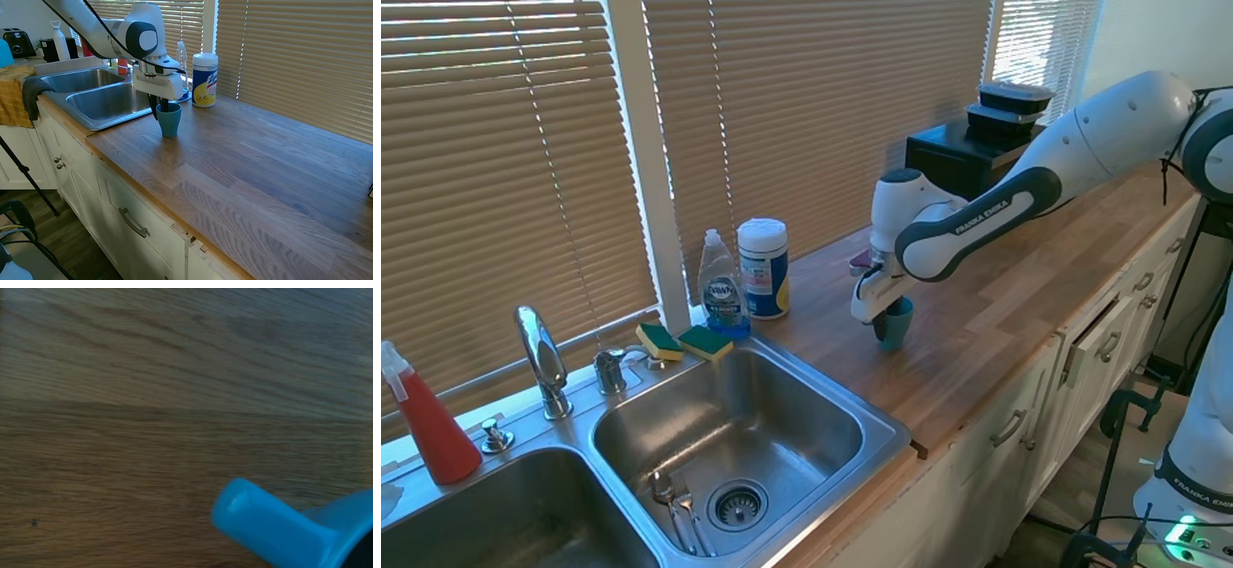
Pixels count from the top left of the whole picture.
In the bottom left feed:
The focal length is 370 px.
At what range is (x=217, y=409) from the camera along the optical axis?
21.6 cm

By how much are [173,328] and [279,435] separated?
0.292 ft

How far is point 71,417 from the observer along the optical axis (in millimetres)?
207

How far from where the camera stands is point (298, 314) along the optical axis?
22.8cm

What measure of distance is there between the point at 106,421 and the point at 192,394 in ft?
0.171

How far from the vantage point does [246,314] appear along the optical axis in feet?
0.736

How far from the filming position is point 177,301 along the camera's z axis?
0.221m

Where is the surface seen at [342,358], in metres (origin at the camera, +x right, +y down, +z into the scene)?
(0.096, -0.043, 0.228)

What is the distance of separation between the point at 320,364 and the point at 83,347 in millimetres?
141

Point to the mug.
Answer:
(281, 530)

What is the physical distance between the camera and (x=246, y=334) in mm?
223

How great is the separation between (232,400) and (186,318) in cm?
5.6

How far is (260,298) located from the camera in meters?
0.226

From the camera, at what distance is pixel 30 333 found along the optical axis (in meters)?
0.210

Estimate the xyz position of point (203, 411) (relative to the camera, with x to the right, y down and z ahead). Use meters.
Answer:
(0.010, -0.010, 0.215)
